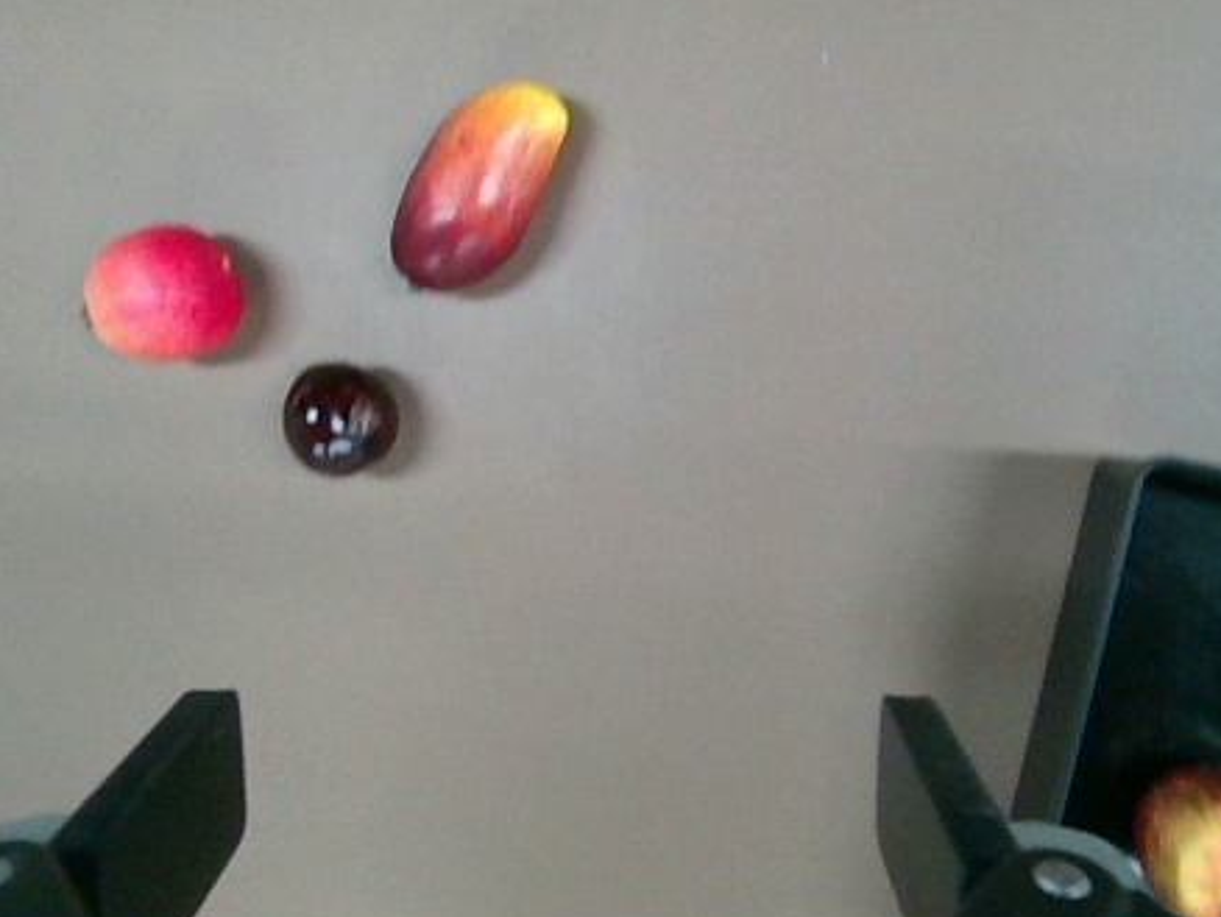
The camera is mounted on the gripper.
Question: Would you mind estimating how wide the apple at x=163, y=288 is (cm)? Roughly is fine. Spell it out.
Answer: Eight centimetres.

